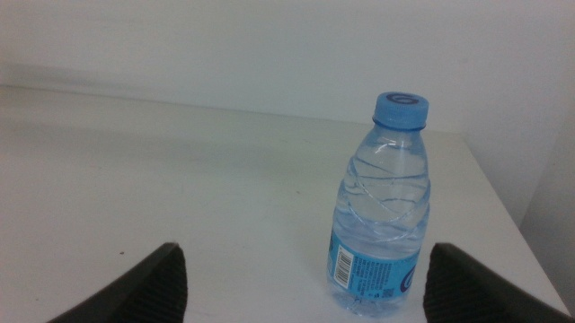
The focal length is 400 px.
(1) Operator question: how far should I jog the arm left/right and up/down to center on the blue label near (374, 278) (cm)?
Solution: Roughly 5.3 cm right and 9.6 cm down.
(2) How far is the bottle near (382, 205) from where the picture was taken (cm)?
Solution: The camera is 25.7 cm from the bottle near (382, 205).
(3) If we only count the gripper's forward direction, how far is the blue label near (374, 278) from the fingertips (cm)?
Solution: 13.2 cm more.
